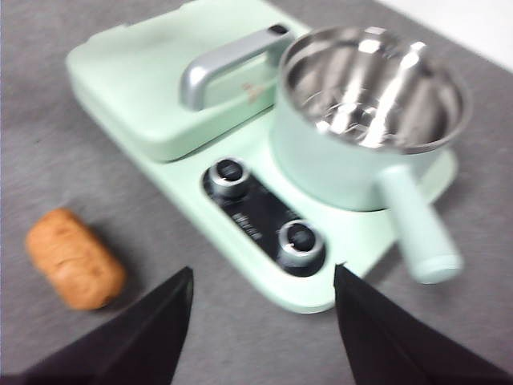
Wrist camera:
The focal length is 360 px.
* **the small mint-green steamer pot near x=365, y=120 target offset from the fingertips (m; use signs: + is right and up and forward):** (0.10, 0.01, 0.26)
* **the orange-brown cracked potato lateral offset from jaws (m; count right as positive):** -0.15
